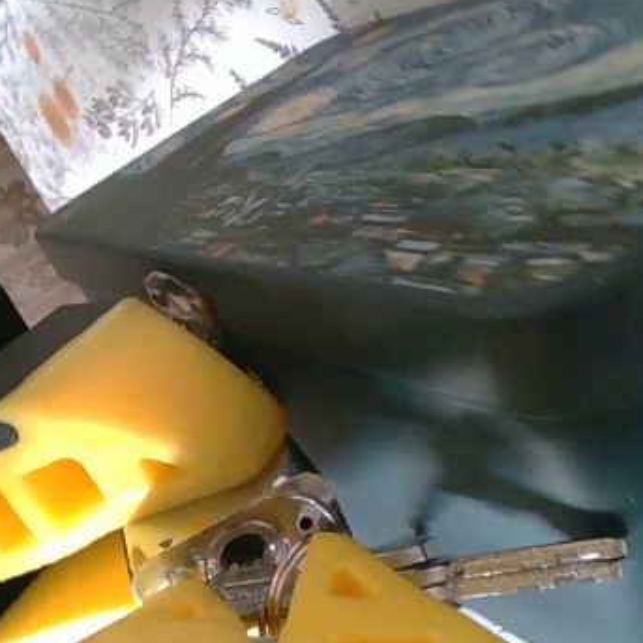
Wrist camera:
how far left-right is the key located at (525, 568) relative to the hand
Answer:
right: 33 mm
